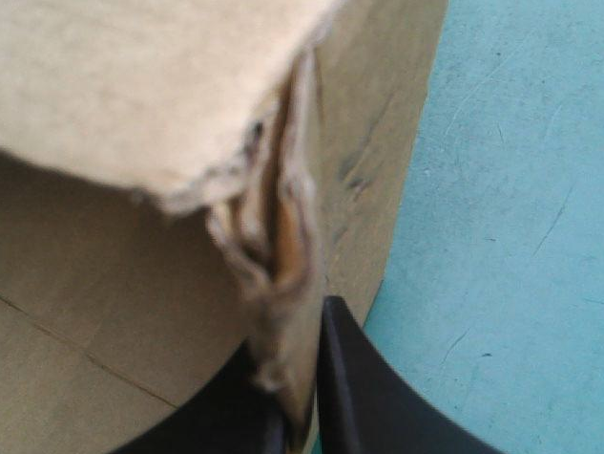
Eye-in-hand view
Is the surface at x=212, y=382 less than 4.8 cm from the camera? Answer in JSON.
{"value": false}

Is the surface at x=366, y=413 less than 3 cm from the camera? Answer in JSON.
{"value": false}

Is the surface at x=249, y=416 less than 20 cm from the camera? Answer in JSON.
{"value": true}

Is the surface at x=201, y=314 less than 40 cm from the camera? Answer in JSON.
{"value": true}

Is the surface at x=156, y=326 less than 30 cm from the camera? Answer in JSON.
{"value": true}

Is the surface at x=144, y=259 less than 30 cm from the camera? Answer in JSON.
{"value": true}

